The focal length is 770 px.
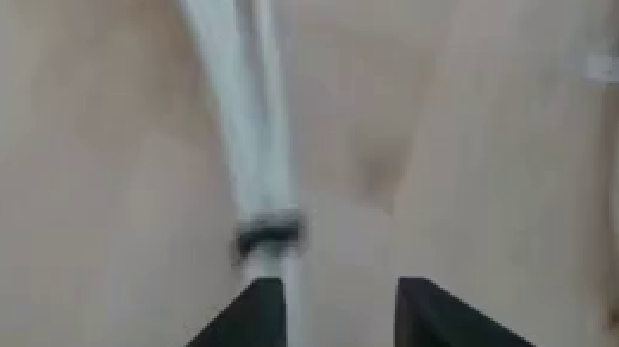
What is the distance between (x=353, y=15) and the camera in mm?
157

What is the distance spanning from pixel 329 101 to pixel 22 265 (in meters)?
0.064

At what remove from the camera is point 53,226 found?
5.26 inches

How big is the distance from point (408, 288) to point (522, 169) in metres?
0.057

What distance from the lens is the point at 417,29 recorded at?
158mm

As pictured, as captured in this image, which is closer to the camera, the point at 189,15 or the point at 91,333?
the point at 91,333

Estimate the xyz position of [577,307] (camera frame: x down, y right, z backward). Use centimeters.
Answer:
(2.4, 4.9, -14.3)

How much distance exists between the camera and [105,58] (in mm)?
145

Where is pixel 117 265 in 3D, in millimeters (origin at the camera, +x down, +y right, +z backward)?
(16, -34, -133)

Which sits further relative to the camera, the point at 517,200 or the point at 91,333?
the point at 517,200

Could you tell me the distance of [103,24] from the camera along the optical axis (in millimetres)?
148

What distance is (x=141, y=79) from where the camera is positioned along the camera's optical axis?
0.145 metres

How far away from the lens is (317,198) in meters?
0.143

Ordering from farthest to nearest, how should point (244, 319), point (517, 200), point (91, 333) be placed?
point (517, 200) → point (91, 333) → point (244, 319)

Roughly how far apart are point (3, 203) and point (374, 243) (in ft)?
0.219

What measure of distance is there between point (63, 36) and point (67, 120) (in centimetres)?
1.7

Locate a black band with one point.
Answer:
(265, 238)

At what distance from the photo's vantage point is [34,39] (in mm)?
145
